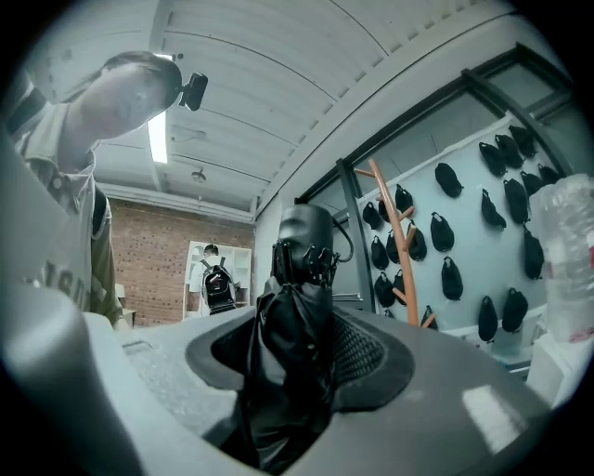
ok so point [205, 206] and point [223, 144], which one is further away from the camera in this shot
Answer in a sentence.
Of point [205, 206] and point [223, 144], the one farther from the camera is point [205, 206].
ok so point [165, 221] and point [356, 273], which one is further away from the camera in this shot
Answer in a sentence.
Of point [165, 221] and point [356, 273], the one farther from the camera is point [165, 221].
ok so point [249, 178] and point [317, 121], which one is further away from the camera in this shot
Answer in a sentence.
Of point [249, 178] and point [317, 121], the one farther from the camera is point [249, 178].
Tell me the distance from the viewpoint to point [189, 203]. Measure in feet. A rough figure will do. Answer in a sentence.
From the viewpoint of this photo, point [189, 203] is 6 ft away.
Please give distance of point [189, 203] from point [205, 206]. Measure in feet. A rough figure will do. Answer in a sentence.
In the real scene, point [189, 203] and point [205, 206] are separated by 1 ft, point to point.
